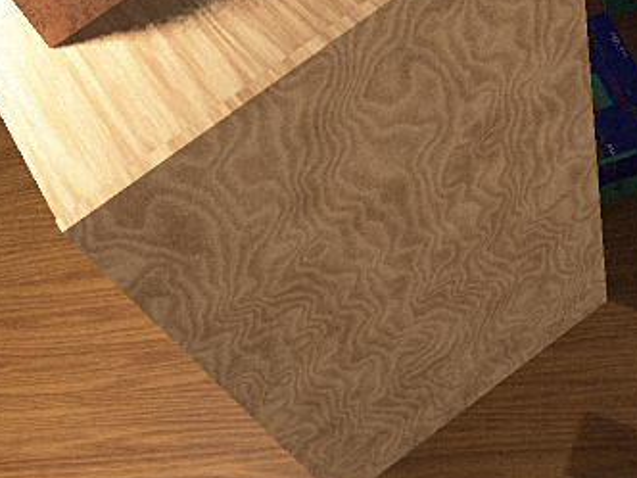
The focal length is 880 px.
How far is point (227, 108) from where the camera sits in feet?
1.33

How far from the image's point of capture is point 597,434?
0.75 metres

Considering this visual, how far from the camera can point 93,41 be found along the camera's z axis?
18.17 inches

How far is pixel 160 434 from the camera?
0.87 m

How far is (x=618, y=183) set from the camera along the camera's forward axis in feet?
2.74

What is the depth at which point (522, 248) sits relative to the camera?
65.0 centimetres

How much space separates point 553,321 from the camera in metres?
0.77

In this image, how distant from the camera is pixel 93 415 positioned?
0.90m
